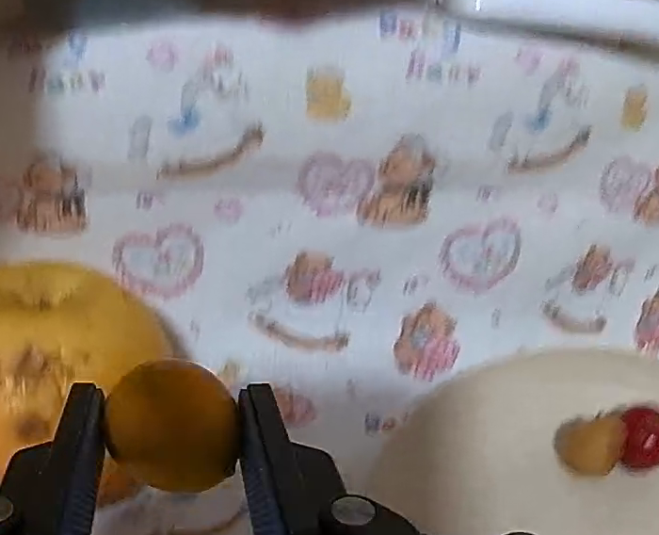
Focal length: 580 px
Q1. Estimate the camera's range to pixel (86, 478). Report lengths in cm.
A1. 9.1 centimeters.

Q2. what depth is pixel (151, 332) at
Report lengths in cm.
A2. 18.1 centimeters.

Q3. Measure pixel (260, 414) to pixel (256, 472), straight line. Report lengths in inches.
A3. 0.6 inches.

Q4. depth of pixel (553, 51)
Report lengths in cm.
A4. 19.7 centimeters.

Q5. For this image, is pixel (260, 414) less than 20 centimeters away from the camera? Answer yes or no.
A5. Yes.

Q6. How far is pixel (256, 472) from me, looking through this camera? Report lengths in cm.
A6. 9.9 centimeters.

